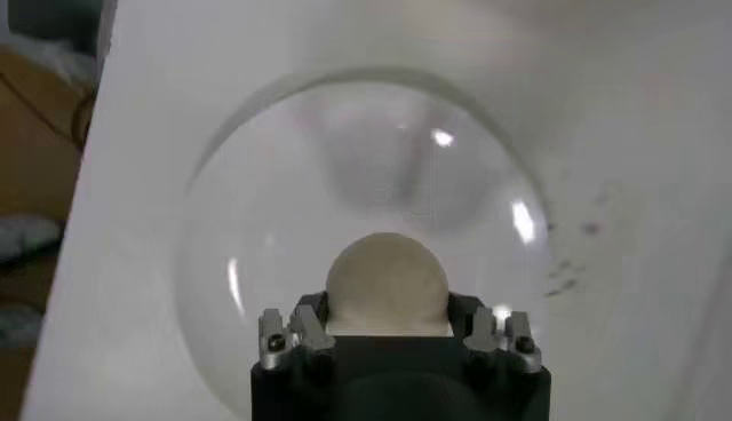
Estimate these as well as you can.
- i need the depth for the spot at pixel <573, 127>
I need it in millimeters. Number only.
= 356
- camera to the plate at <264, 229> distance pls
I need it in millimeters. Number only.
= 338
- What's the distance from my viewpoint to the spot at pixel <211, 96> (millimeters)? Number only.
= 320
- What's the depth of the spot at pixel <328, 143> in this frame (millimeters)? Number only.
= 329
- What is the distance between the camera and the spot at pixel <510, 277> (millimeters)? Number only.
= 368
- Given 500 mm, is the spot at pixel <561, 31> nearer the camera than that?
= yep
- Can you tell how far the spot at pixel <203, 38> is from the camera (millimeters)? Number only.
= 313
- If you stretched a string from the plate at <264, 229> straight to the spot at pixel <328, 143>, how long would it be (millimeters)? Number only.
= 96
